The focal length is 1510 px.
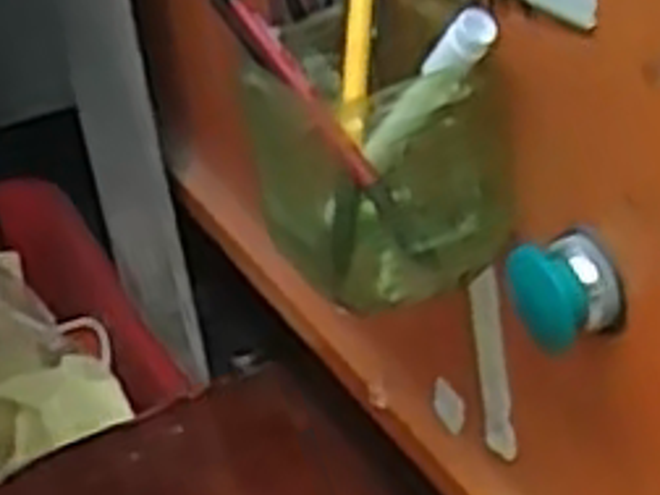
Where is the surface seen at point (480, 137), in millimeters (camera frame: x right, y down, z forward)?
(53, -38, 528)

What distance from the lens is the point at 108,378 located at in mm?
1139

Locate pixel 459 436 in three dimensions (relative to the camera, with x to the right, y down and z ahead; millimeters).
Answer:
(59, 86, 677)

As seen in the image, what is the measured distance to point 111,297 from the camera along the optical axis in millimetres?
1265

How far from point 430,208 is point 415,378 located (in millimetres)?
179

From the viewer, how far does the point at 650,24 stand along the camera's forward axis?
431 millimetres

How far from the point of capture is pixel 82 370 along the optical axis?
3.735 ft

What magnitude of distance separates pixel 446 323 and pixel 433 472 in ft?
0.23

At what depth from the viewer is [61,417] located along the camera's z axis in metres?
1.12

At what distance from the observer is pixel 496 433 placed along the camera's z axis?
64.1 cm

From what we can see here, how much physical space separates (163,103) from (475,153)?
1.404 ft

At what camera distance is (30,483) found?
931 mm

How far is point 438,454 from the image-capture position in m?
0.69

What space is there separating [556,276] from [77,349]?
73.8cm

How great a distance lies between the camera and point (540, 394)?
637 millimetres

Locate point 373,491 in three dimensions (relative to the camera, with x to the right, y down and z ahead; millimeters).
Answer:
(25, 140, 856)
